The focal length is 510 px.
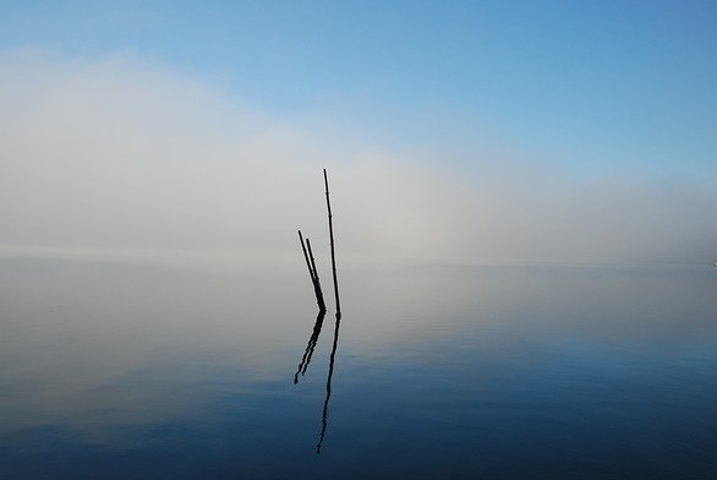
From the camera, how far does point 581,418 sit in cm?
1561

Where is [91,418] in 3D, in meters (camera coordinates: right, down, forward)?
(-7.62, 5.10, 14.56)

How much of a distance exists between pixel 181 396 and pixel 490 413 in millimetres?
10135

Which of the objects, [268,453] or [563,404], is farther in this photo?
[563,404]

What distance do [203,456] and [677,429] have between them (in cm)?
1313

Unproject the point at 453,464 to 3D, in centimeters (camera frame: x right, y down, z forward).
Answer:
(218, 518, 1169)

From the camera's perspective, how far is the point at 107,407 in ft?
51.4

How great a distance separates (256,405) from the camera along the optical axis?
1624 cm

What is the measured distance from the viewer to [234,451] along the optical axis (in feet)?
40.2

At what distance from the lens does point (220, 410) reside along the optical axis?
1562 cm

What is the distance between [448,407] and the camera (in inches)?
654

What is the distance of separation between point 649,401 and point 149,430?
1629 centimetres

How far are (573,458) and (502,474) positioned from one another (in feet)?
7.12

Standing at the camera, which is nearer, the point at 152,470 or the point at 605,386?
the point at 152,470

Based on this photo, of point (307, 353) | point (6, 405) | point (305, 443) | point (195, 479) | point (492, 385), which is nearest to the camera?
point (195, 479)

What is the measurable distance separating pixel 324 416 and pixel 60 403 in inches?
325

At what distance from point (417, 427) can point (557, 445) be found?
368 centimetres

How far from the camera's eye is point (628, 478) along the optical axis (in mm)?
11127

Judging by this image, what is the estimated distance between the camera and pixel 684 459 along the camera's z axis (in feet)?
40.2

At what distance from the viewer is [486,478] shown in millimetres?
11018

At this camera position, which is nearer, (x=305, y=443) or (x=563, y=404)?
(x=305, y=443)

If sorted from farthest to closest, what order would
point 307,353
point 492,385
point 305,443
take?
point 307,353 > point 492,385 > point 305,443

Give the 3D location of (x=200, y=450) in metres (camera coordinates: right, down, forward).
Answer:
(-3.80, 5.06, 12.25)
